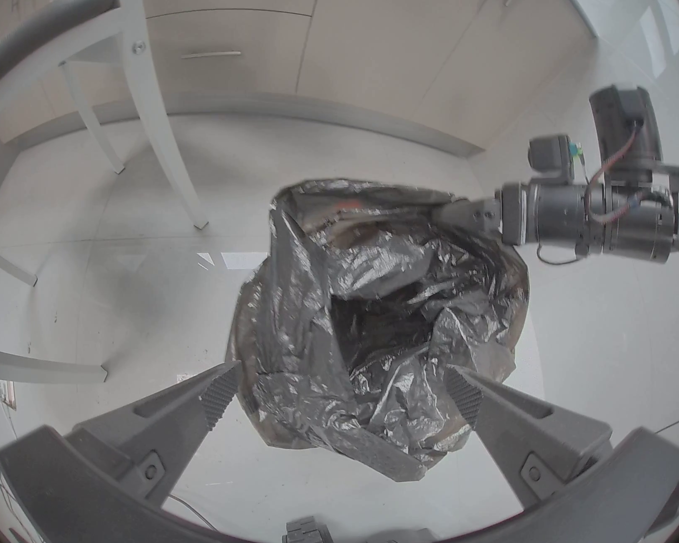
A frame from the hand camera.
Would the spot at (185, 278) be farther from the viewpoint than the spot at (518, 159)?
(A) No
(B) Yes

A

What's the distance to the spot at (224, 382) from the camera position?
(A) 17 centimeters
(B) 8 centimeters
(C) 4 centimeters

B

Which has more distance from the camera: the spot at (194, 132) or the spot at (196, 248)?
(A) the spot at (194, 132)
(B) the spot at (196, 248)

A

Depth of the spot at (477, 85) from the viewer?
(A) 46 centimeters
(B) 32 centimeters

A

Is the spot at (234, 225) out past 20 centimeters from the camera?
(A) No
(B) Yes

B

